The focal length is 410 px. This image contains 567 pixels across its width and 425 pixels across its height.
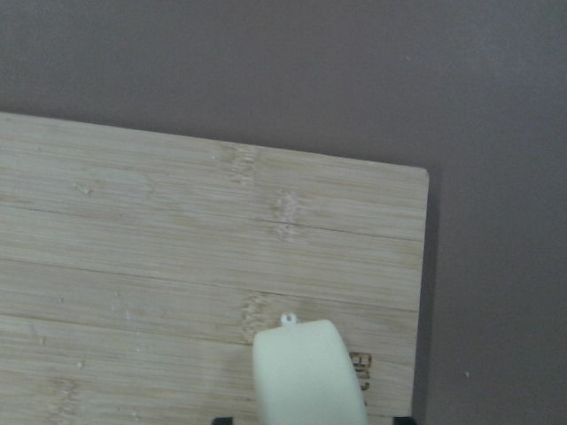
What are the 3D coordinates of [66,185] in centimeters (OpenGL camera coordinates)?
(-9.5, 1.3, -17.9)

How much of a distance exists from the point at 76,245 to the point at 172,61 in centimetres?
9.9

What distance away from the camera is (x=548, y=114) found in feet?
0.689

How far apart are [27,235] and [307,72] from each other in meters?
0.148

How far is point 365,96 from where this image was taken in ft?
0.676

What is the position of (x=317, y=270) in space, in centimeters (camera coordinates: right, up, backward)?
(1.5, -2.4, -18.1)

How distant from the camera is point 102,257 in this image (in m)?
0.176

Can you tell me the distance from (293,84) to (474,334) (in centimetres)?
14.9

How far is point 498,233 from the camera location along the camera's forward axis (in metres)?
0.201

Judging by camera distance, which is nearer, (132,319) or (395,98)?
(132,319)

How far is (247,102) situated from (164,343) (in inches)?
4.65

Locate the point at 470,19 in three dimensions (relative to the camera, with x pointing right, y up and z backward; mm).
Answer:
(97, 102, -214)

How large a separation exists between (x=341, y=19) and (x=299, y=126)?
0.201ft

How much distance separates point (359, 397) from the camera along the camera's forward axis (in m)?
0.126

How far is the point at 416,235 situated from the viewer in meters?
0.185

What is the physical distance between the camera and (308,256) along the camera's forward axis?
0.181 metres

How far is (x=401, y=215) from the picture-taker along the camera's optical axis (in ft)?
0.611

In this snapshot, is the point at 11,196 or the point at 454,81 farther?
the point at 454,81

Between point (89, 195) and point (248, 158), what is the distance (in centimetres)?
7.1

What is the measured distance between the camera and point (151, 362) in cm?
17.2

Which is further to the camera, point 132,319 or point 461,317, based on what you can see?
point 461,317
